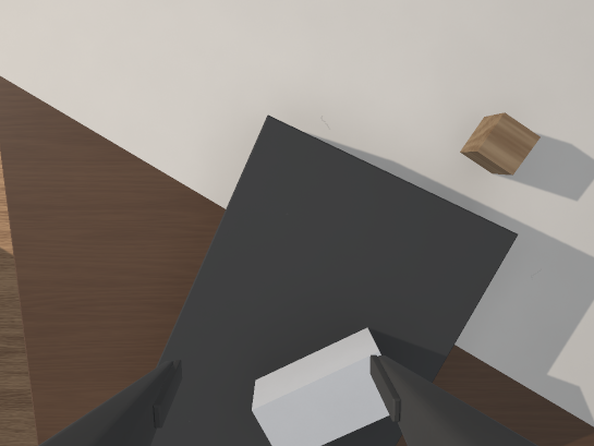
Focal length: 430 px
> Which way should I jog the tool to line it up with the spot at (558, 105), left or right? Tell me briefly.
Compared with the jaws, the spot at (558, 105) is off to the right.
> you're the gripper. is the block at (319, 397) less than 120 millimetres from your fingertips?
yes
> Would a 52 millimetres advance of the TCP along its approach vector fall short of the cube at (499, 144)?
yes
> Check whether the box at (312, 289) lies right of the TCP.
yes
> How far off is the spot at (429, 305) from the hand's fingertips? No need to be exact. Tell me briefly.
Straight-line range from the fingertips to the spot at (429, 305): 12 centimetres.
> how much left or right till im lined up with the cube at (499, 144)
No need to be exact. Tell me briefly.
Taken left-right from the claw, the cube at (499, 144) is located 12 centimetres right.
